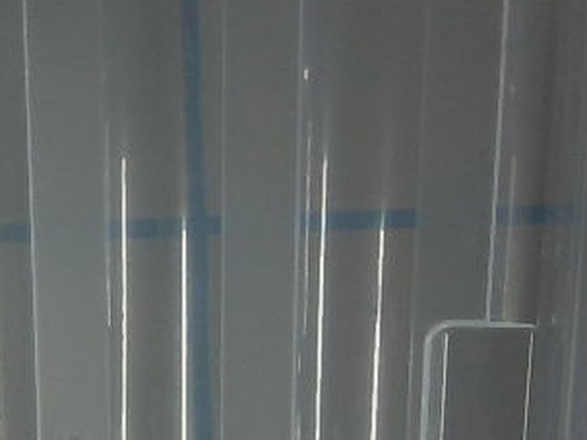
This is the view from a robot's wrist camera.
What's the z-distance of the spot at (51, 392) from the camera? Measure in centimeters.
46.5cm
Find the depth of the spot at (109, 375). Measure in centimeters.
46.8cm
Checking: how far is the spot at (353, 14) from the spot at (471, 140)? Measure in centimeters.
8.8cm
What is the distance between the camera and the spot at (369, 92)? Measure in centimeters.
47.2cm
